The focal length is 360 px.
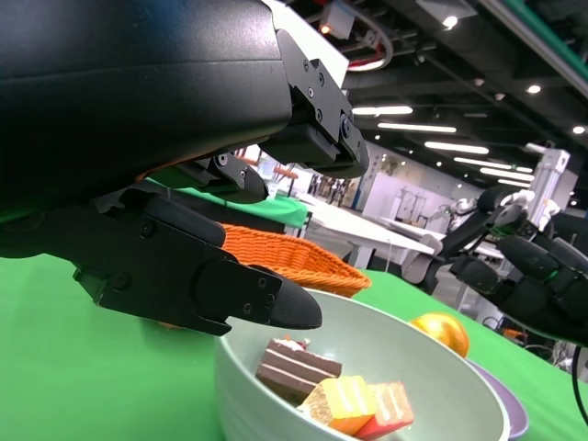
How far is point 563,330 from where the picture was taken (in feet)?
1.036

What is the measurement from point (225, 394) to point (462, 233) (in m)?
2.058

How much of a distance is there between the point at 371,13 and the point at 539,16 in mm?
1927

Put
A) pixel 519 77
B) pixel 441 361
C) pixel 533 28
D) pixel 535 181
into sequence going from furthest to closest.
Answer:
1. pixel 519 77
2. pixel 533 28
3. pixel 535 181
4. pixel 441 361

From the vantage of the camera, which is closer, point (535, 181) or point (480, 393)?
point (480, 393)

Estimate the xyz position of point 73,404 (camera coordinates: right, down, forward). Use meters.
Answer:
(-0.159, 0.128, 0.248)

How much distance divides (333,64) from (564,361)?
2.827 meters

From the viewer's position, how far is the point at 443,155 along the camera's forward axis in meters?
6.056

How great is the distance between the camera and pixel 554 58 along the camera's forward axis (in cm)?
387.3

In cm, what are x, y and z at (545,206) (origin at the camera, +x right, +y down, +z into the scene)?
(168.0, -10.4, 242.9)

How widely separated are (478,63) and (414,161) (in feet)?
5.558

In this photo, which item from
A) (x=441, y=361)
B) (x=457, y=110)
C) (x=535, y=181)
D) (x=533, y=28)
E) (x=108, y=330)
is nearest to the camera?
(x=441, y=361)

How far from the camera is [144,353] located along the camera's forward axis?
0.326 metres

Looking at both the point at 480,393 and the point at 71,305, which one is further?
the point at 71,305

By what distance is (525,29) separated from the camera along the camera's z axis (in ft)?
11.699

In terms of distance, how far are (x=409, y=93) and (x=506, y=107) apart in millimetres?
1483

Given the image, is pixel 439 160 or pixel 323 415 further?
pixel 439 160

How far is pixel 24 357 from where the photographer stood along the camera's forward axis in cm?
27.6

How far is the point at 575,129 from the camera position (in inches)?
208.13

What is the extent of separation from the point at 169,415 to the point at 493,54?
538.3 cm

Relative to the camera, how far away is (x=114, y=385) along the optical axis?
10.92 inches

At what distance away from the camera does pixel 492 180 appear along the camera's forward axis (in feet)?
20.405

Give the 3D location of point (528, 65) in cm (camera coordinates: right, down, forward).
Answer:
(298.1, -203.2, 461.4)
